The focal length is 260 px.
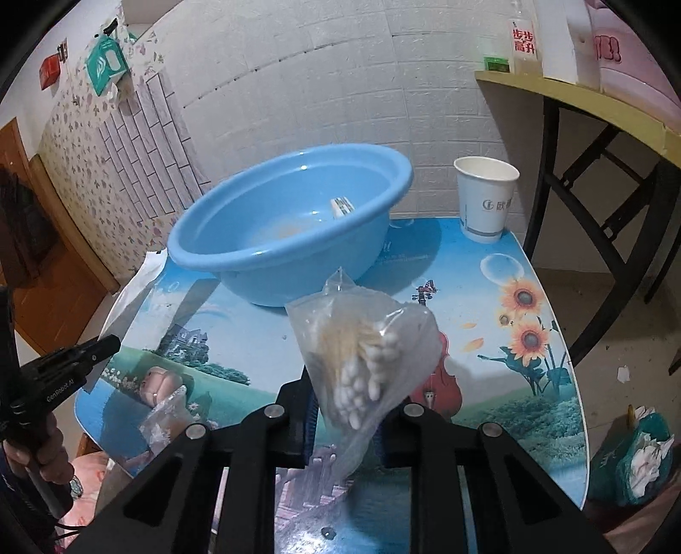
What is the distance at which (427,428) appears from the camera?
6.6 cm

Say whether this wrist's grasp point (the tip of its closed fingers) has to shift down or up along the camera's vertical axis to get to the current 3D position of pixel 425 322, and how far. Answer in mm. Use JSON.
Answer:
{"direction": "up", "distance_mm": 26}

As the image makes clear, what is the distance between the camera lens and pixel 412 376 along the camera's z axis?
0.08m

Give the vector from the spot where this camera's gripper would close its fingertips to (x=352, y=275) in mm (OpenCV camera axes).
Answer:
(9, -52, 102)

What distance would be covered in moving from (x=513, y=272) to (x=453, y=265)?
0.215ft

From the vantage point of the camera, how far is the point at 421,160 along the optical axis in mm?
641

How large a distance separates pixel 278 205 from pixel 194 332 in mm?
206

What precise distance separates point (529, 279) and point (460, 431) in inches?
8.61

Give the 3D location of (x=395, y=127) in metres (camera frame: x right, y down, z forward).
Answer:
(0.145, -0.440, 0.584)

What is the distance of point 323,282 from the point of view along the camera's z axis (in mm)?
215

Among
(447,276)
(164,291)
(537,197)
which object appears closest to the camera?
(447,276)

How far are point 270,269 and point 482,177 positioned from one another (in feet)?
0.68

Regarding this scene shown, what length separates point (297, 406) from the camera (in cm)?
8.0

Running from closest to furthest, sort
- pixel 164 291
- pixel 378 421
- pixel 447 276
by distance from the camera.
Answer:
pixel 378 421
pixel 447 276
pixel 164 291

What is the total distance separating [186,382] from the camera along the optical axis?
20.9 centimetres

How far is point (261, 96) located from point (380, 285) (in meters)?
0.69

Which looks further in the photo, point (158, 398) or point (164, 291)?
point (164, 291)

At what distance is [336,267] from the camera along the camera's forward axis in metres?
0.21

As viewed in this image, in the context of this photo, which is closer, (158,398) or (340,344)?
(340,344)

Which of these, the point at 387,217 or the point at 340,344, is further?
the point at 387,217

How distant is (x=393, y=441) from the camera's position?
67 millimetres

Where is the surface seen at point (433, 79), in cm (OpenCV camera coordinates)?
(22.8, -52.8, 45.7)

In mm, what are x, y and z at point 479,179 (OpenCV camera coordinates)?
(133, -108, 208)

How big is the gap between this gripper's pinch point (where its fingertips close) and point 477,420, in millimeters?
103

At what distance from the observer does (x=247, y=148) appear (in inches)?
27.67

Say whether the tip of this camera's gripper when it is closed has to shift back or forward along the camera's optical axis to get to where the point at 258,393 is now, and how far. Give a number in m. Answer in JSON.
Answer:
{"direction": "forward", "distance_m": 0.061}

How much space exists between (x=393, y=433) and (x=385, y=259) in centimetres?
22.3
